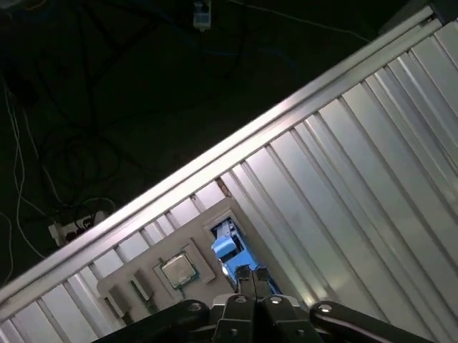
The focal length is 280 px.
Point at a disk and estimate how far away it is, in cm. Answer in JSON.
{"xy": [224, 246], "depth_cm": 21.0}
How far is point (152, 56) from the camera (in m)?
1.19
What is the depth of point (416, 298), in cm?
37.5
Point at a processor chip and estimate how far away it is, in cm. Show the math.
Location: (179, 270)
Opposite edges: (172, 259), (187, 282)
Size in the image = √((187 - 172)² + (282 - 259)²) = 27 px
Physical size ≈ 3.5 cm
Distance from the camera = focal length × physical size / size in the image = 280 × 3.5 / 27 = 36.3 cm
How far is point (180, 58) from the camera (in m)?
1.20
